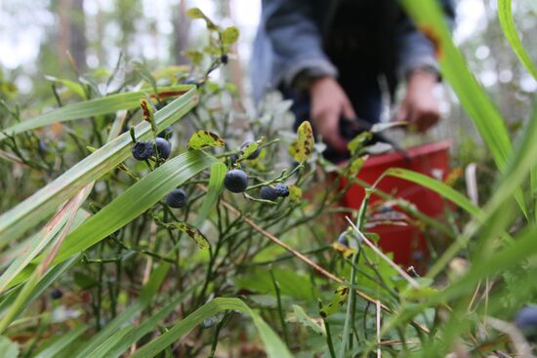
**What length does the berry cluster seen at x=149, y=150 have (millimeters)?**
17 mm.

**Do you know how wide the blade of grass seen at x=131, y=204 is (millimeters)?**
12 mm.

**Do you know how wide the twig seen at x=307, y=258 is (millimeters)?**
3 mm.

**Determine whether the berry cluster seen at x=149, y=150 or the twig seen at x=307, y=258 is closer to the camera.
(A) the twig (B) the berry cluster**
(B) the berry cluster

